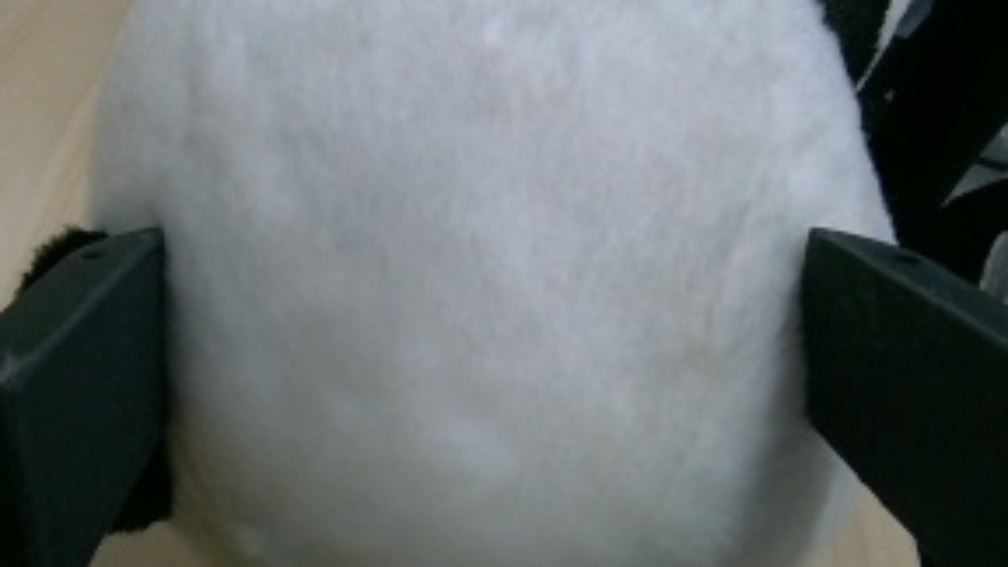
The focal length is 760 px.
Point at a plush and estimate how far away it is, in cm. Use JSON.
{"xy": [481, 141], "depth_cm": 7.7}
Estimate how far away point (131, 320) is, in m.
0.078
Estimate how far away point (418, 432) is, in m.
0.077
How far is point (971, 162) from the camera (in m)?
0.492
